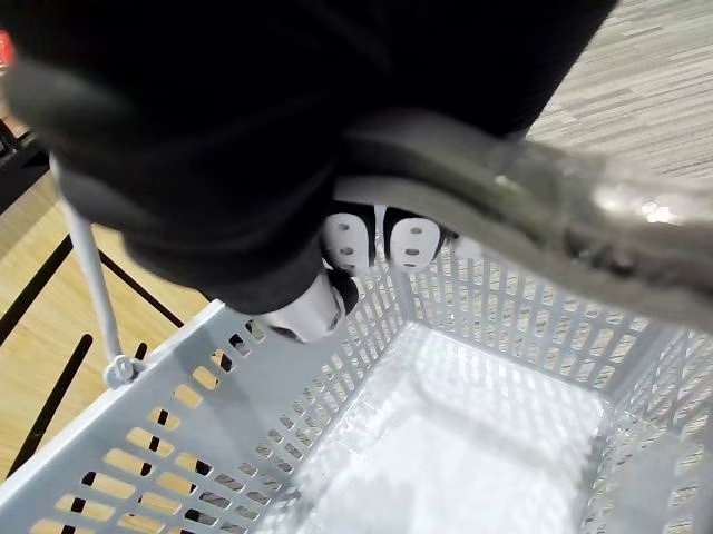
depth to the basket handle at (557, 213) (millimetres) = 59
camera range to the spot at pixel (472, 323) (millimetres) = 324
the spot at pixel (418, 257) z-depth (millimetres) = 100
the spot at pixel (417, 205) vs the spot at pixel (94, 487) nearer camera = spot at pixel (417, 205)
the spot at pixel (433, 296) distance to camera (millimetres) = 330
